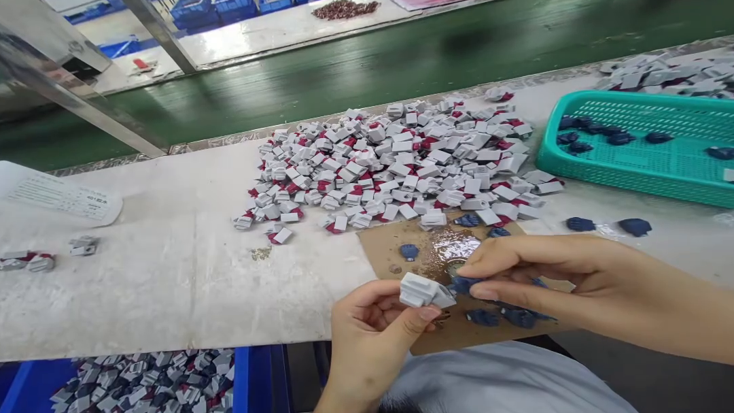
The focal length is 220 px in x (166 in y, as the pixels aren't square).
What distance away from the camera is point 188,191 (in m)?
0.306

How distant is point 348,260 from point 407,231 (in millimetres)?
87

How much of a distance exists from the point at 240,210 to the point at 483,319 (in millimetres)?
328

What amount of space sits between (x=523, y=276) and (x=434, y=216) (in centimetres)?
9.9

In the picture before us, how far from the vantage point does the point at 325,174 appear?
29.4 cm

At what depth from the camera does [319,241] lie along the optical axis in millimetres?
280

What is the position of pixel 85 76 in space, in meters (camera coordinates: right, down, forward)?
(-1.010, -0.634, 0.518)

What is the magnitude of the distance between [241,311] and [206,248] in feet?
0.388

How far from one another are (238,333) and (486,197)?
13.85 inches

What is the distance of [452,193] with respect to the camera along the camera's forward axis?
0.279 metres

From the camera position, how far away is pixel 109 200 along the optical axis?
26.9cm

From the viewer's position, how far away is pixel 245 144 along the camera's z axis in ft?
1.187

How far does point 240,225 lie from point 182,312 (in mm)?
155

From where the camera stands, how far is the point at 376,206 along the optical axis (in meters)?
0.274

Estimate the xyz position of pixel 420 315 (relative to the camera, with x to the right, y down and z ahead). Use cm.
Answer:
(3.3, 9.9, 16.7)

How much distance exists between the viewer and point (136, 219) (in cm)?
27.6

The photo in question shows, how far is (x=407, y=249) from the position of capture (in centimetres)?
26.8

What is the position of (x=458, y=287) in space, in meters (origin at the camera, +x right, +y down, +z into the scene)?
(0.058, 0.072, 0.171)
